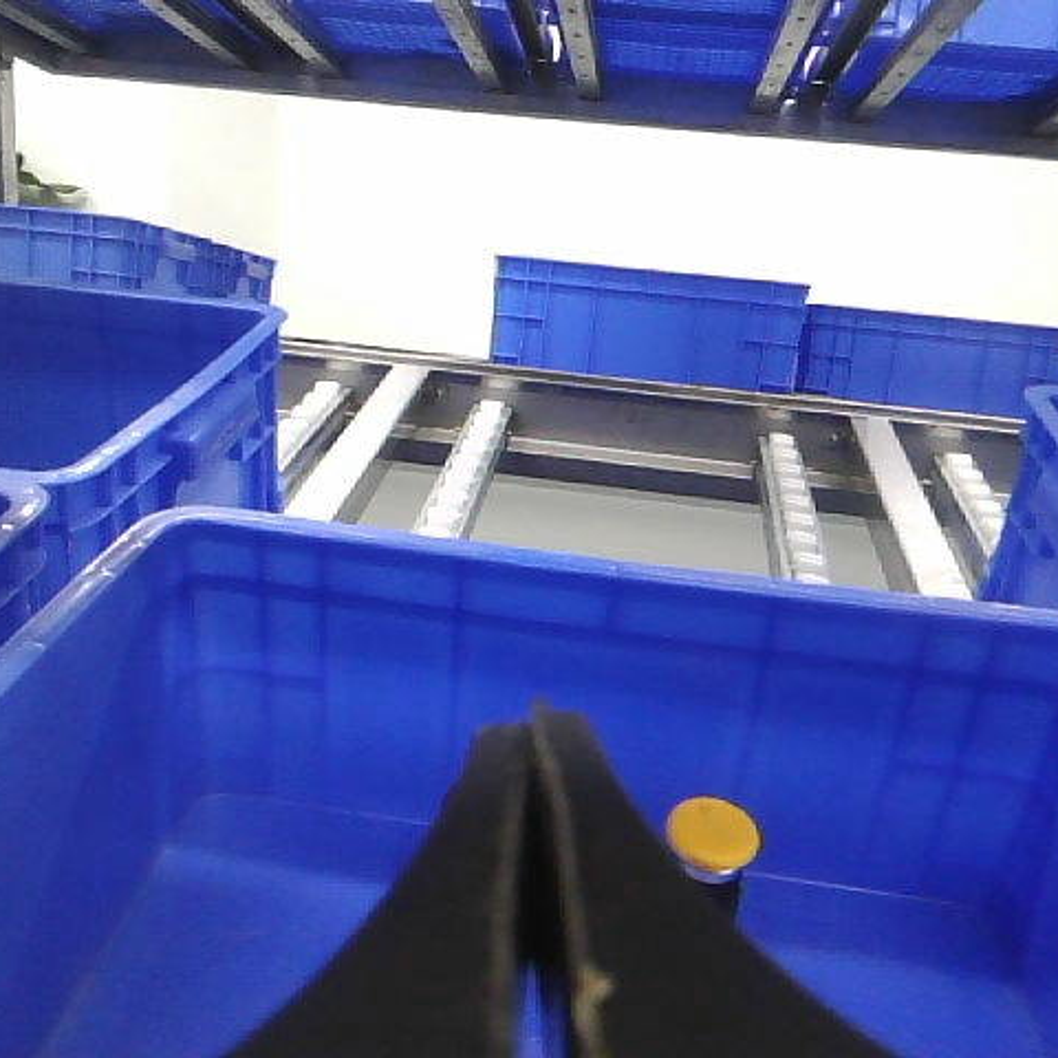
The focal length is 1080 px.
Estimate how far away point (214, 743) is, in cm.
53.1
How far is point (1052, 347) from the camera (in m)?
1.769
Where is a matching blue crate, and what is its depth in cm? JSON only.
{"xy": [117, 849], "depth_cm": 46.6}
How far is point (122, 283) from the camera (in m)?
1.499
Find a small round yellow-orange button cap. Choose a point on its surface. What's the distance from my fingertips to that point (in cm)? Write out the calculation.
Where the fingertips would meet: pixel (532, 799), depth: about 11.7 cm
Small round yellow-orange button cap: pixel (710, 832), depth: about 44.5 cm
Ahead = object depth - fingertip depth = 44.5 - 11.7 = 32.8 cm
Right of the fingertips: about 7.5 cm
Down from the fingertips: about 10.2 cm
Distance = sqrt(ahead^2 + right^2 + down^2) = sqrt(32.8^2 + 7.5^2 + 10.2^2) = 35.2 cm
